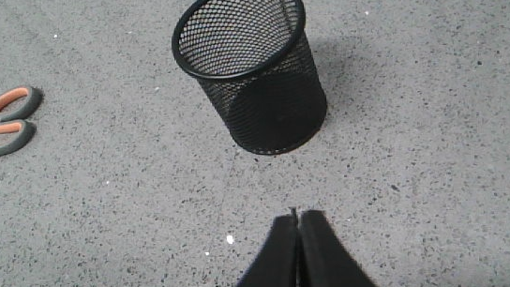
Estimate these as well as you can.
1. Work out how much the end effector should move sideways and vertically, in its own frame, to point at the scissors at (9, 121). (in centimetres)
left by 26.5, down by 7.8
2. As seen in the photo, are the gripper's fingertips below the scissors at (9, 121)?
yes
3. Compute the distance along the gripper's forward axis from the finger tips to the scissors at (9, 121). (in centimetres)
30.8
